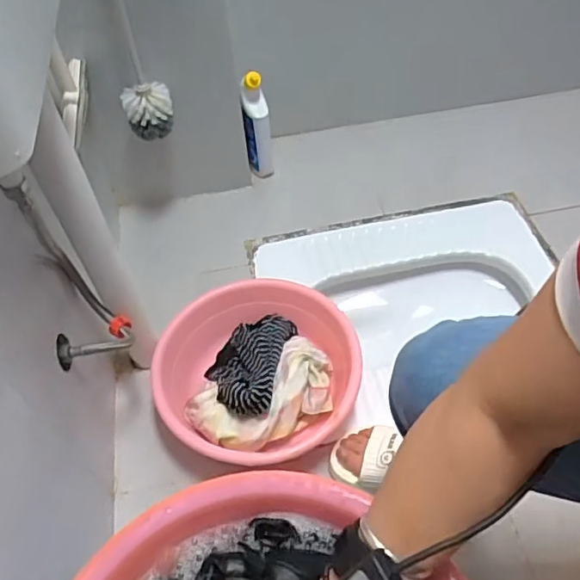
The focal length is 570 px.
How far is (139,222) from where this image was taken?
1.160m

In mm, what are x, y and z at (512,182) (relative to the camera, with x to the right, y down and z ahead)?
(569, -276, 1452)

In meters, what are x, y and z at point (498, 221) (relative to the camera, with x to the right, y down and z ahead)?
(0.395, -0.129, 1.074)

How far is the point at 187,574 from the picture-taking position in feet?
1.582

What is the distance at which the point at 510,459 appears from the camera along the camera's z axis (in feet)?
1.120

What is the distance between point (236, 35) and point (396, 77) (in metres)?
0.333

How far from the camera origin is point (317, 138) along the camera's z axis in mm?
1284

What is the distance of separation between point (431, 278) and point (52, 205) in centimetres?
68.7

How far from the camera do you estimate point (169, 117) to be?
964mm

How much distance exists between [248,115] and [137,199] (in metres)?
0.273

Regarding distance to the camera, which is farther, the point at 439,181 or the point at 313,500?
the point at 439,181

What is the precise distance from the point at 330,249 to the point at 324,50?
1.314ft

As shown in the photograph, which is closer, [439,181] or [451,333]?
[451,333]

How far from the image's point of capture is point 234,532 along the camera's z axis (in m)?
0.499

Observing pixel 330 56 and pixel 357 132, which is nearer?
pixel 330 56

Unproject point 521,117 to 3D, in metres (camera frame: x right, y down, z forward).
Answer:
(0.548, -0.407, 1.341)

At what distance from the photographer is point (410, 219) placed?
42.91 inches

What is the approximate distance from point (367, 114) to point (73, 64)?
0.631m

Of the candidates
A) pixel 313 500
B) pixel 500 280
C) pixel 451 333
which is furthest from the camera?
pixel 500 280

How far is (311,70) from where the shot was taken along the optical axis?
3.832 ft

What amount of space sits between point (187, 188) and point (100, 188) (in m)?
0.233

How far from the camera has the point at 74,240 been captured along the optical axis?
724 mm

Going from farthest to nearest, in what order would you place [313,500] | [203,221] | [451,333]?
[203,221], [313,500], [451,333]
